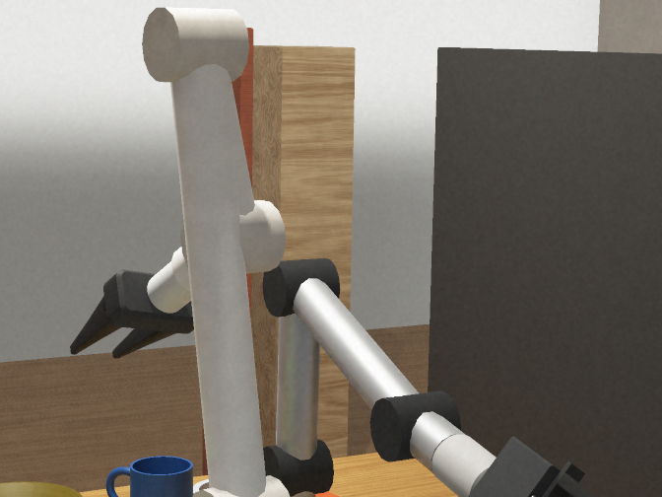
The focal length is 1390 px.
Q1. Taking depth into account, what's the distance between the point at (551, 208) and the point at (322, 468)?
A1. 0.44 m

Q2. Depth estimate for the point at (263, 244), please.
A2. 1.31 m

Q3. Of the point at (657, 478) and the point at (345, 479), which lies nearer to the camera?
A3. the point at (657, 478)

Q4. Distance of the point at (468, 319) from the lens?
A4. 1.91 m

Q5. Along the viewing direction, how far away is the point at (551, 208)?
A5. 1.72 m

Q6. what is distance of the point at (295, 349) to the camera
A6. 1.53 m

